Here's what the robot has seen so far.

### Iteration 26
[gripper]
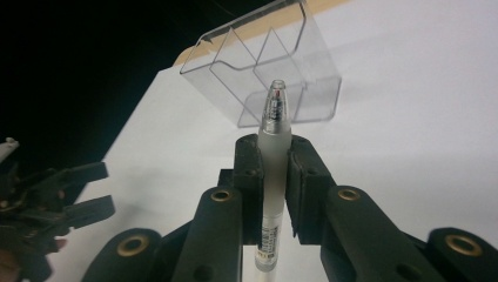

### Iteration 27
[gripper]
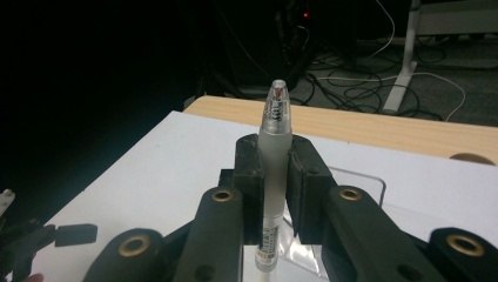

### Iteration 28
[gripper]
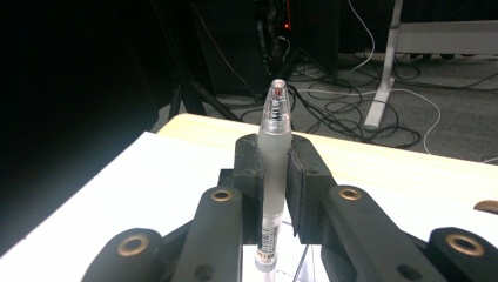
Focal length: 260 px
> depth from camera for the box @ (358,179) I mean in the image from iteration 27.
21 centimetres.
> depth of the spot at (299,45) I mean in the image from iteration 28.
181 centimetres.
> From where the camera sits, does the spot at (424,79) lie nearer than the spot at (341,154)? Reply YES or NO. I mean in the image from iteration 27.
NO.
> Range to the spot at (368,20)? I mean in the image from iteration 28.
162 centimetres.
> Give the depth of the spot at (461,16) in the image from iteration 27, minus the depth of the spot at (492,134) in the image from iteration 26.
101 centimetres.
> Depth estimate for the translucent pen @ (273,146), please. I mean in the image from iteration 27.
9 centimetres.
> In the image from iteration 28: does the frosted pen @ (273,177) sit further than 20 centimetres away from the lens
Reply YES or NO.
NO.
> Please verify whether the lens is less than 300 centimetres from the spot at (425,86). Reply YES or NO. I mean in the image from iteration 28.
YES.
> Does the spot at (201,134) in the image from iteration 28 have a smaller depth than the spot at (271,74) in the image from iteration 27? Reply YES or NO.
YES.
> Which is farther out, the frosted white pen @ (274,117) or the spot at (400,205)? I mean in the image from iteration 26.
The spot at (400,205).
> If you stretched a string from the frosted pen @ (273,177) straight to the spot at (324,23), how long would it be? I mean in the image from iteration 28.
152 centimetres.
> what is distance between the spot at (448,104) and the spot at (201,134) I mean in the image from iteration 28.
137 centimetres.
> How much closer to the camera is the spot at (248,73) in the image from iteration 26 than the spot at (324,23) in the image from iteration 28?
118 centimetres.
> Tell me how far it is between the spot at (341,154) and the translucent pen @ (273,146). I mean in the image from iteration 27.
30 centimetres.
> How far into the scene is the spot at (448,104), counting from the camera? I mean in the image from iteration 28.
129 centimetres.
